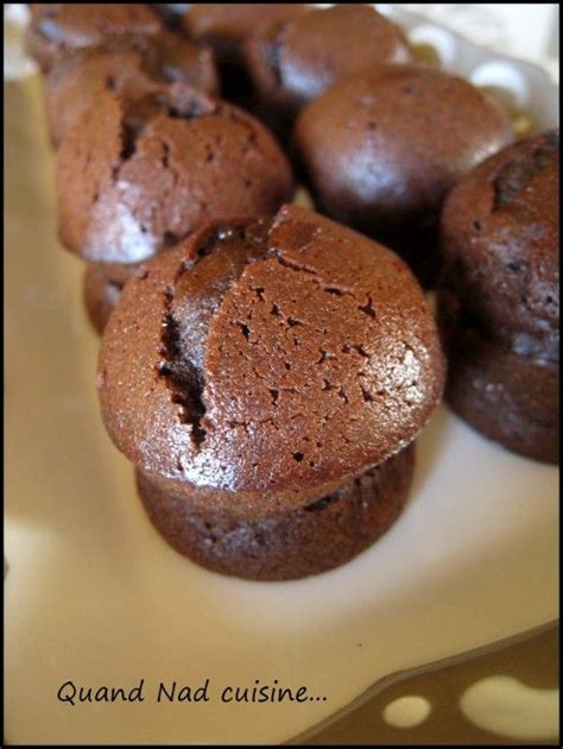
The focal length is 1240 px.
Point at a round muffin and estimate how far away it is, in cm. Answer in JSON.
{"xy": [267, 363], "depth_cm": 17.7}
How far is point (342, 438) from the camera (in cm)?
17.8
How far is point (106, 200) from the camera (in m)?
0.215
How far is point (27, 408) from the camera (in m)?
0.231
